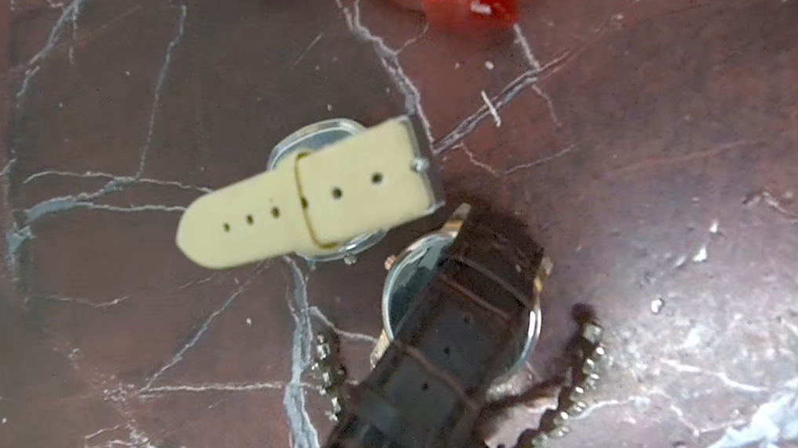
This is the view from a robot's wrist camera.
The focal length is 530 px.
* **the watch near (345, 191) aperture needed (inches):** 0.7
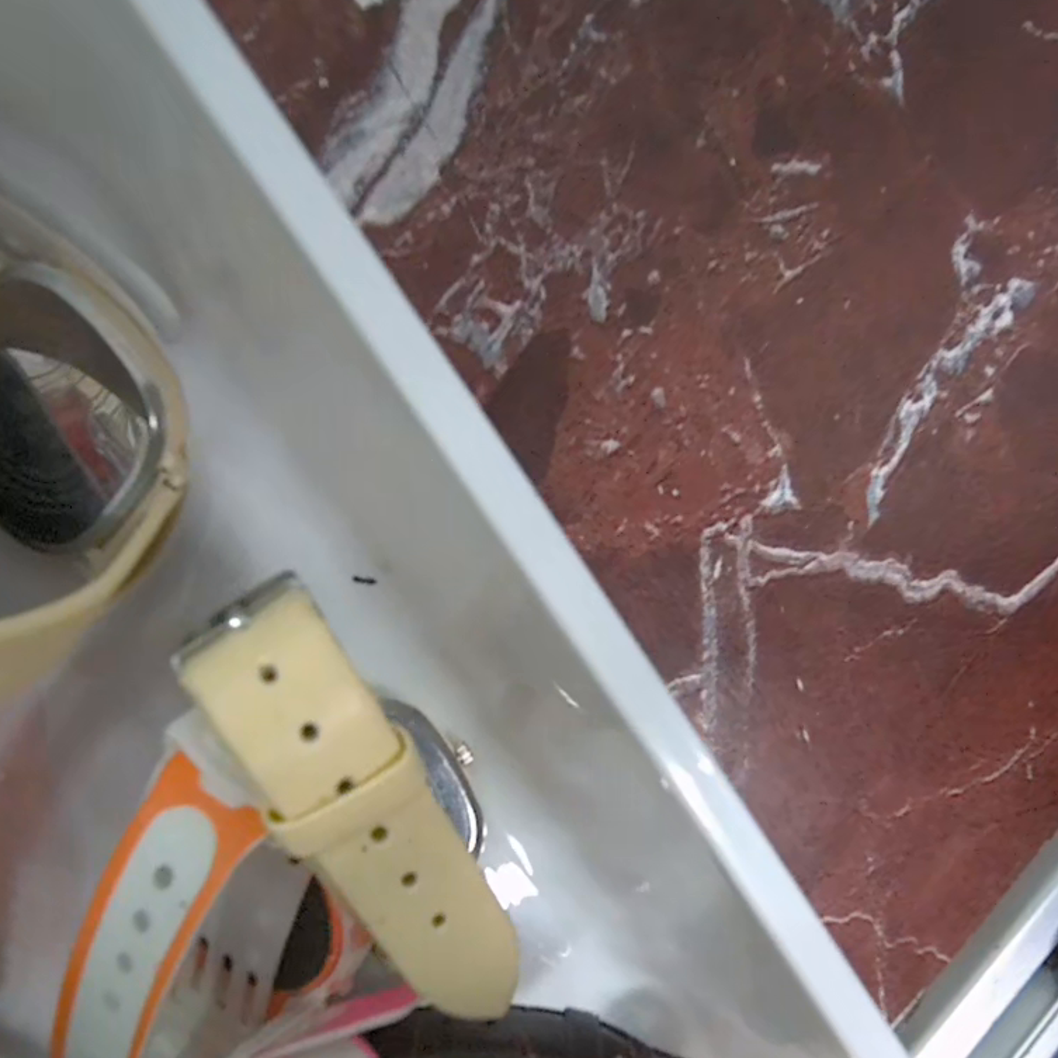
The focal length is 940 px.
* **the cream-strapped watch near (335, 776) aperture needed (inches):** 0.6
